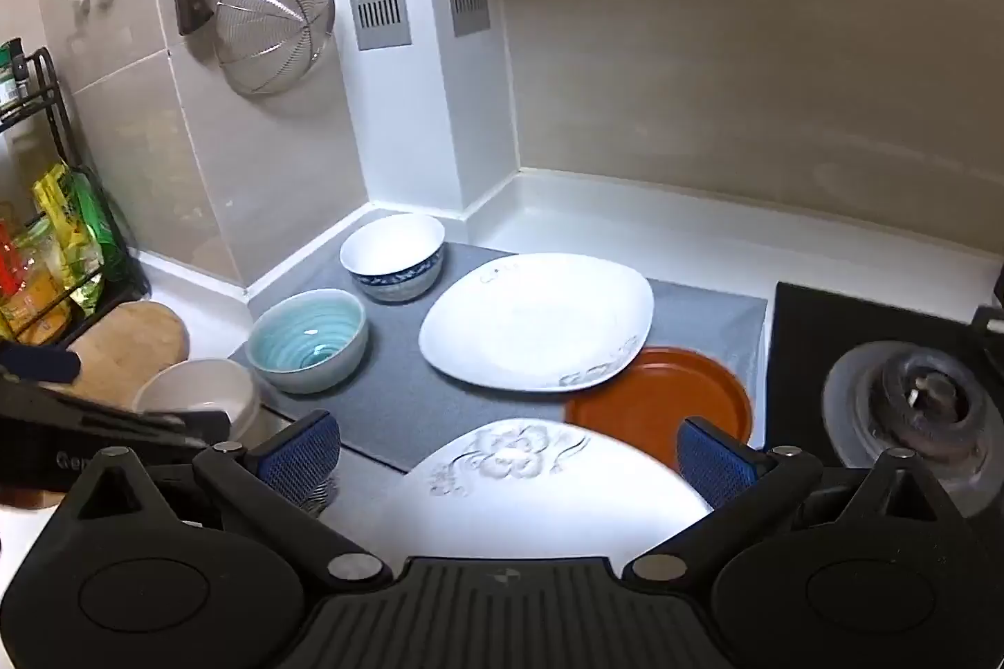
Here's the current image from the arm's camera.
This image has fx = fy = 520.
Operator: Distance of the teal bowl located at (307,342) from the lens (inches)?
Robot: 20.0 in.
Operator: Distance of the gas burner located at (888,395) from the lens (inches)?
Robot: 13.1 in.
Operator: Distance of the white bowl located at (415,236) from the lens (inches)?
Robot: 23.3 in.
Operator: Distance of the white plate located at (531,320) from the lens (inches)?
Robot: 20.0 in.
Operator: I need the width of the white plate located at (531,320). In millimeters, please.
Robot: 210 mm.
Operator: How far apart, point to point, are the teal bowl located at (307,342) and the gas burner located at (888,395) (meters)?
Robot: 0.545 m.
